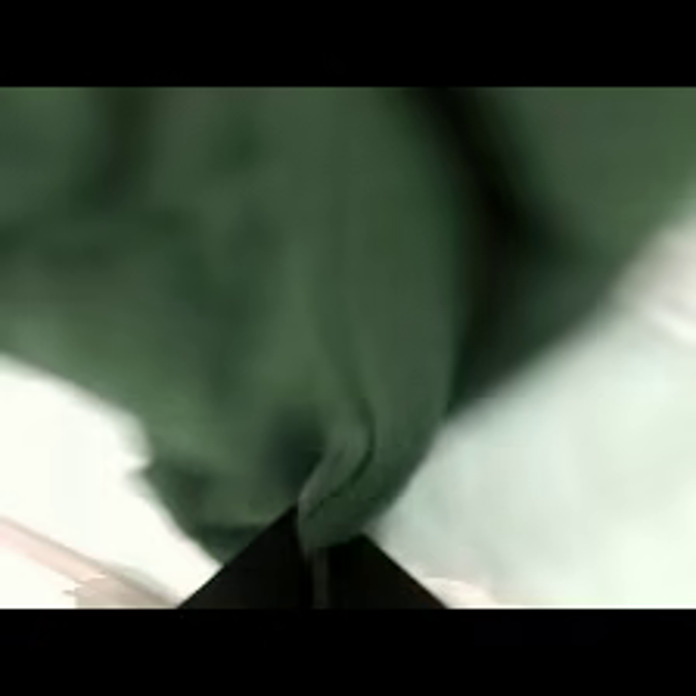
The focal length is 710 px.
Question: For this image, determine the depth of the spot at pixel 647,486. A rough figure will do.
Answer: Approximately 17 centimetres

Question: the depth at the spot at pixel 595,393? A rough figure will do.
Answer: Approximately 17 centimetres

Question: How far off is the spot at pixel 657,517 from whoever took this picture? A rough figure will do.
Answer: Approximately 17 centimetres

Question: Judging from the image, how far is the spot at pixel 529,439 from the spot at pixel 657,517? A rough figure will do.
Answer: Approximately 3 centimetres

